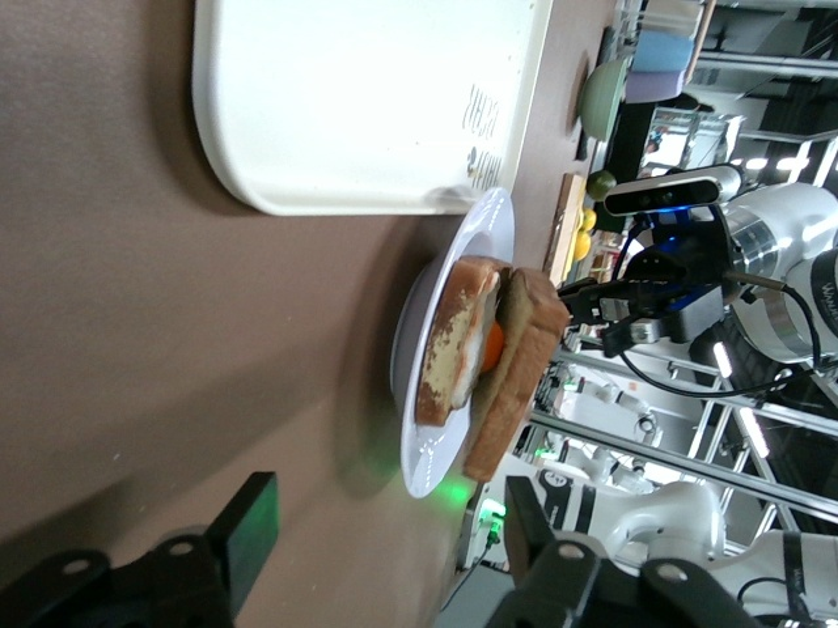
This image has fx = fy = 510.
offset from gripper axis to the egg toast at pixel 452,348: Right by 26 millimeters, up by 36 millimeters
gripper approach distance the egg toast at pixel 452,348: 119 millimeters
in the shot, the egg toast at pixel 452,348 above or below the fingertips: Above
